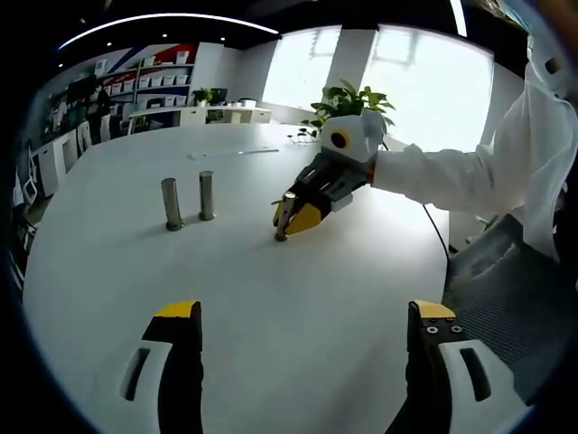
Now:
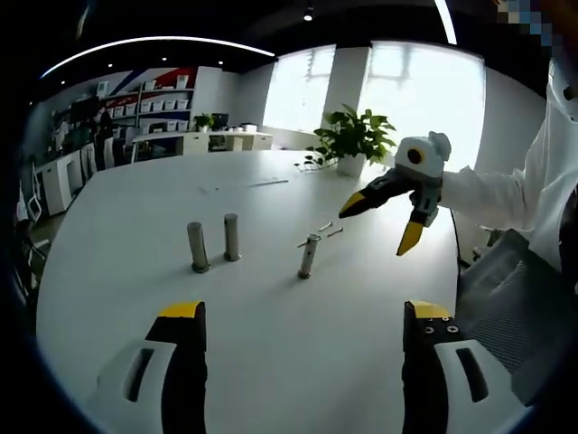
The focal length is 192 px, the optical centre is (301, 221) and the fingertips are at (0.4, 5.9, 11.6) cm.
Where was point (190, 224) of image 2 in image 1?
[164, 180]
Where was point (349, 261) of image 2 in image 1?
[331, 230]
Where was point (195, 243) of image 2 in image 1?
[168, 199]
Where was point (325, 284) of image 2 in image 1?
[304, 249]
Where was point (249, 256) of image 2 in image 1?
[226, 216]
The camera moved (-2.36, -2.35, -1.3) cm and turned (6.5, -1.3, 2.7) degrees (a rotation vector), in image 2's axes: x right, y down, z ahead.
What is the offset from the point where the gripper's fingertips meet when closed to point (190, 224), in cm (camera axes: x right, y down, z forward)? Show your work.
In image 1: (164, 180)
Lens distortion: too large to triangulate
Depth ≈ 20.1 cm
Right of the camera ≈ -13.2 cm
Down from the camera ≈ 0.4 cm
Offset = (right, down, depth) − fingertips = (-13.2, 0.4, 20.1) − (0.4, 5.9, 11.6) = (-13.6, -5.5, 8.5) cm
Between the fingers? no
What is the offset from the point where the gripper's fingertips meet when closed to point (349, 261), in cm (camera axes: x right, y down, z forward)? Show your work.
In image 1: (331, 230)
Lens distortion: too large to triangulate
Depth ≈ 30.2 cm
Right of the camera ≈ 7.8 cm
Down from the camera ≈ 6.6 cm
Offset = (right, down, depth) − fingertips = (7.8, 6.6, 30.2) − (0.4, 5.9, 11.6) = (7.4, 0.7, 18.6) cm
Between the fingers? no
